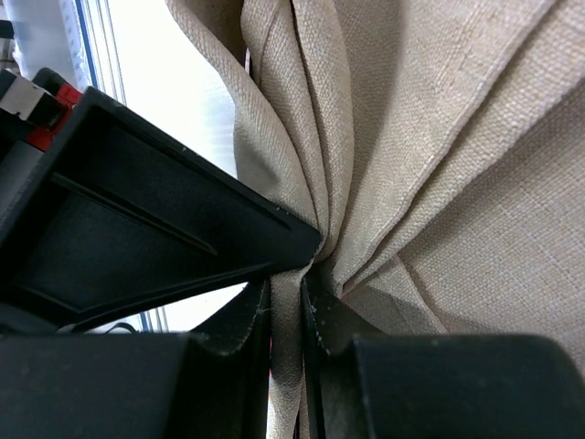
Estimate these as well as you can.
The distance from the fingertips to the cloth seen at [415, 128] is 7.7 centimeters.
